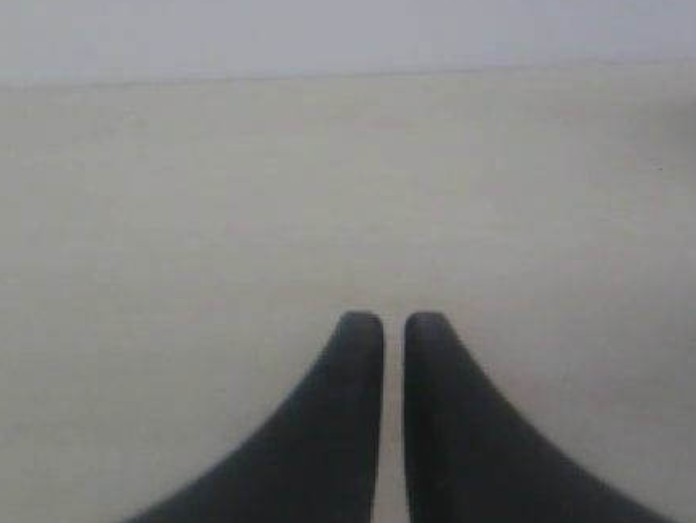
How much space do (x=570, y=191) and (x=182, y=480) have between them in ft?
0.935

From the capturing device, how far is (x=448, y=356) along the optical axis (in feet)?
0.339

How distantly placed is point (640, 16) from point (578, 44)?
0.053 metres

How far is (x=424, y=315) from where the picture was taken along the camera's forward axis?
1.348 ft

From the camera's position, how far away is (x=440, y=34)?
64.0 cm

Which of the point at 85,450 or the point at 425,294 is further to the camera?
the point at 425,294

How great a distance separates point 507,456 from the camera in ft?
0.256

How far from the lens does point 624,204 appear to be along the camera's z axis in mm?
471

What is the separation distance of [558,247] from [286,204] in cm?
17.7

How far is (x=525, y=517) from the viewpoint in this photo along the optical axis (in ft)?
0.214

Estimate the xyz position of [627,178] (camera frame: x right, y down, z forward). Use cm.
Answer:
(17.9, -5.2, 49.3)

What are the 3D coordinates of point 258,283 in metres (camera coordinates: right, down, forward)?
(-0.050, 0.012, 0.450)

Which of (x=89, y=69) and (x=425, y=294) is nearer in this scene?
(x=425, y=294)

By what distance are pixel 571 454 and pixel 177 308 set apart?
221mm

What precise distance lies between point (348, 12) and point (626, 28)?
229 millimetres

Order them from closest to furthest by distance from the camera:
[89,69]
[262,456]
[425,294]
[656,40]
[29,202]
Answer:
[262,456]
[425,294]
[29,202]
[656,40]
[89,69]

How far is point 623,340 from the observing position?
380 mm

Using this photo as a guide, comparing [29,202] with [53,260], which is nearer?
[53,260]

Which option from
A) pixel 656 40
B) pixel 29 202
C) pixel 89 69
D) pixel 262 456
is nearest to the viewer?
pixel 262 456

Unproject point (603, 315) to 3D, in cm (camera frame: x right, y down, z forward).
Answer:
(12.9, 2.7, 39.6)

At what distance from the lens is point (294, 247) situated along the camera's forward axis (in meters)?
0.473

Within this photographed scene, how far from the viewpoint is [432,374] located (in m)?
0.097

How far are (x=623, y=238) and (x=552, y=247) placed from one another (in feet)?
0.137
